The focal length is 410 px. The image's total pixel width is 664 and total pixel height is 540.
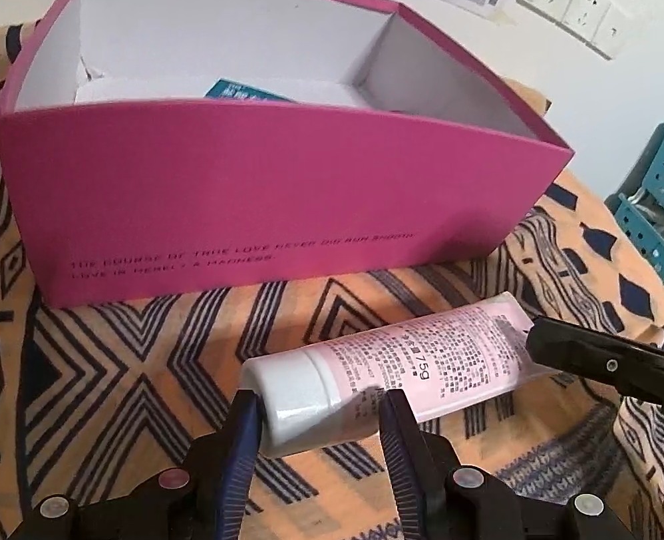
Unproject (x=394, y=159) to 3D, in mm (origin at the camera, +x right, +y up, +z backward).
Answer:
(27, 48, -171)

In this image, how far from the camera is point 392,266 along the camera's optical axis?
250mm

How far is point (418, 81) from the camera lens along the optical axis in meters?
0.337

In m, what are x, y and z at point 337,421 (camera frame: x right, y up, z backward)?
(0.002, -0.045, -0.116)

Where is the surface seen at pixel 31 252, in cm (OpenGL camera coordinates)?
(-12.0, 0.9, -13.3)

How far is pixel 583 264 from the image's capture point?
1.114ft

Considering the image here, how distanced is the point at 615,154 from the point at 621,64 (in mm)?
239

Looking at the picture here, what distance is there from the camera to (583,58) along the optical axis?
19.13 inches

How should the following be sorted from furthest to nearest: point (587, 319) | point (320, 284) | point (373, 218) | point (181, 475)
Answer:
point (587, 319)
point (320, 284)
point (373, 218)
point (181, 475)

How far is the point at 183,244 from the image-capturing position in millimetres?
167

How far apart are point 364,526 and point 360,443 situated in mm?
38

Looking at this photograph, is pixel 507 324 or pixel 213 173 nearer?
pixel 213 173

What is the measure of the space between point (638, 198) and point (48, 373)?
107.8cm

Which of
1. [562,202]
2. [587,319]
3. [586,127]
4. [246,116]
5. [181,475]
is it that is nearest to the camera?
[181,475]

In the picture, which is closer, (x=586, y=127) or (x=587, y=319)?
(x=587, y=319)

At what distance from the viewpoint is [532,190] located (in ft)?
0.775

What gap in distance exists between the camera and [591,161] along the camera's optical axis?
0.689m

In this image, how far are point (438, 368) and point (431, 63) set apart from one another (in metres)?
0.284

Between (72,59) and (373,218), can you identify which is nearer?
(373,218)

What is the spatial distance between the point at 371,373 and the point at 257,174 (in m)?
0.084

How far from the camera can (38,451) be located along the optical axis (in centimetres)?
11.9

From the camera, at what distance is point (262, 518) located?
13.5cm

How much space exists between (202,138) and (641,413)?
13.02 inches
